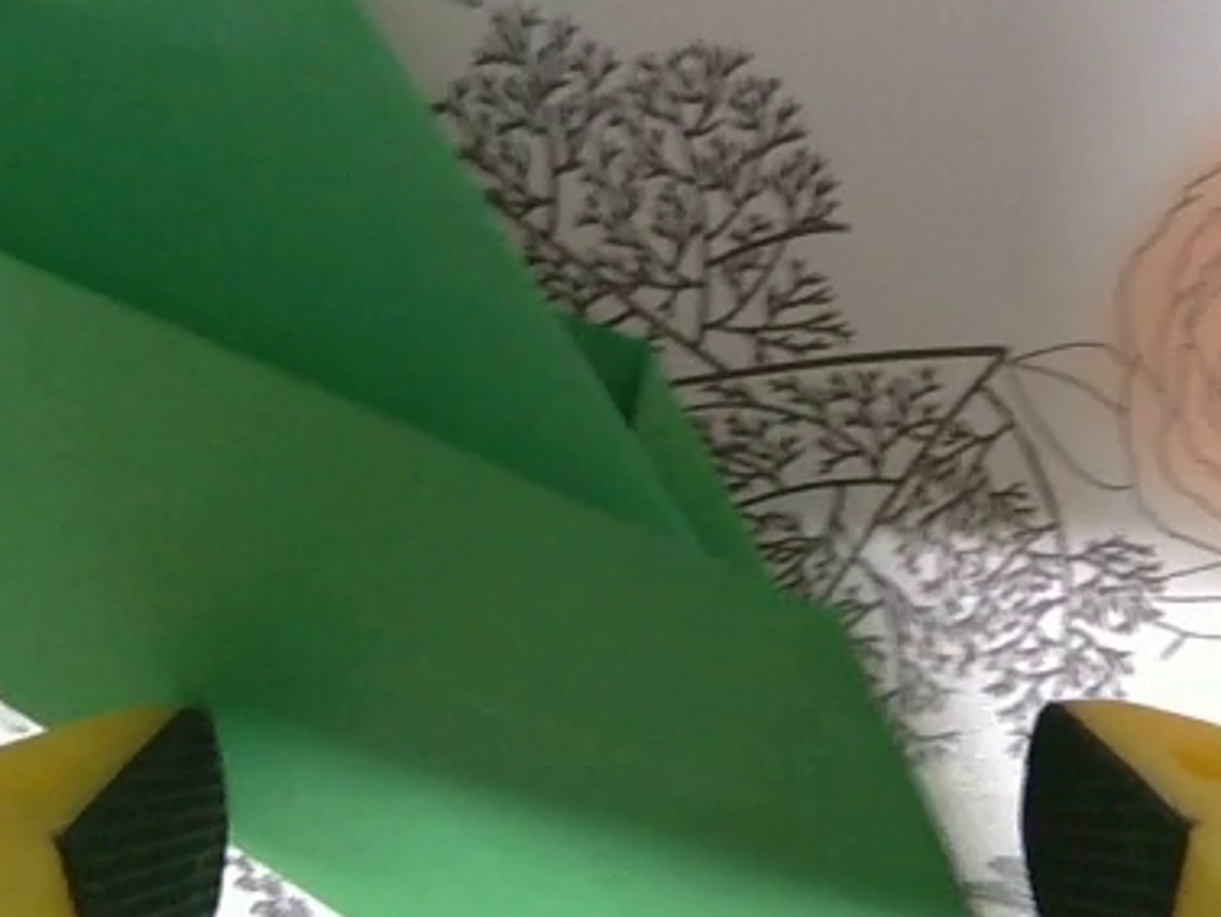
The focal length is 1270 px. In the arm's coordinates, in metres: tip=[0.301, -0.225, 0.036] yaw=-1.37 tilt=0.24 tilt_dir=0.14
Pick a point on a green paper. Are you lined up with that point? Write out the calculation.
Green paper: at (199, 396)
Going straight down, the gripper lands at: (619, 707)
Error right in the picture: about -0.031 m
Error up in the picture: about 0.027 m
Picture right, in the arm's axes = (cos(yaw), sin(yaw)) = (cos(-1.37), sin(-1.37)) = (0.199, -0.980)
Picture up, in the arm's axes = (-sin(yaw), cos(yaw)) = (0.980, 0.199)
Move = error right * picture right + error up * picture up = -0.031 * (0.199, -0.980) + 0.027 * (0.980, 0.199) = (0.020, 0.036) m
New position = tip + move = (0.301, -0.225) + (0.020, 0.036) = (0.321, -0.189) m
Length of the move = sqrt(0.020^2 + 0.036^2) = 0.041 m
Lined up (within 0.02 m)? 0.041 >= 0.02, so no
